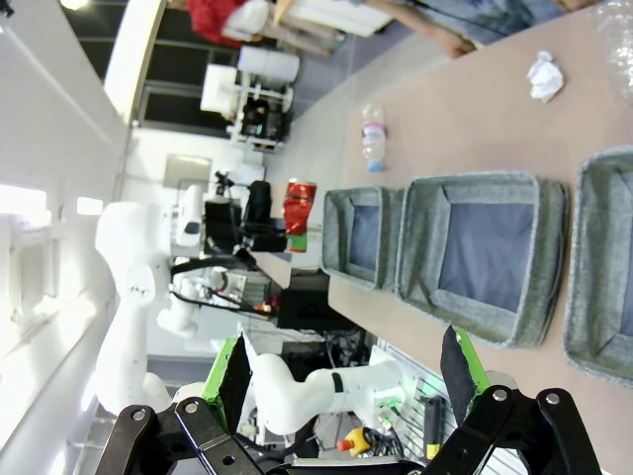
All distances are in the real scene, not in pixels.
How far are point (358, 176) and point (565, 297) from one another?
2.244ft

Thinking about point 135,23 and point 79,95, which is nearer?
point 79,95

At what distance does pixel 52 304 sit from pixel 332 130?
3128 millimetres

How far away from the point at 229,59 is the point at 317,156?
2.479 meters

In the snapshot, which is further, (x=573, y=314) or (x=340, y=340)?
(x=340, y=340)

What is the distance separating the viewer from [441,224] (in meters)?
0.627

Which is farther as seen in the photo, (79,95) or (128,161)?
(128,161)

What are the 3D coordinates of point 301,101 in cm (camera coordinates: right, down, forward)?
(-17.0, -190.9, 458.8)

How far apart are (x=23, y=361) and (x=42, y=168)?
150.0 centimetres

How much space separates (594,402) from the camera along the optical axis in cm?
31.4

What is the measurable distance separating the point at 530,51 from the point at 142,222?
670mm

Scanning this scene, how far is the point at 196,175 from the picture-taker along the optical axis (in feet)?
17.461

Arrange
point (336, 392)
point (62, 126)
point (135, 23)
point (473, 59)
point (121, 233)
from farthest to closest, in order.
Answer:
point (135, 23), point (62, 126), point (336, 392), point (473, 59), point (121, 233)

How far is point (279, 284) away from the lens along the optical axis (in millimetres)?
2014

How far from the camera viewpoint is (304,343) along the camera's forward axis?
295.0 centimetres

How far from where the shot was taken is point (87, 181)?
3431mm

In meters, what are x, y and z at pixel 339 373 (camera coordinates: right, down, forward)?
(0.067, 0.333, 0.900)

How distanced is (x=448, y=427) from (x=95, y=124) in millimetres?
4296

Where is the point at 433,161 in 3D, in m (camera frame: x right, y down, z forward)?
(0.237, -0.164, 0.680)

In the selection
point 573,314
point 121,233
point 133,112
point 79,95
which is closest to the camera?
point 573,314

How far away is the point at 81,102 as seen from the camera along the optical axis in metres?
2.939

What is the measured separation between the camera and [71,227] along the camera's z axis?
304.8 centimetres

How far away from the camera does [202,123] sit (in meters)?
5.212
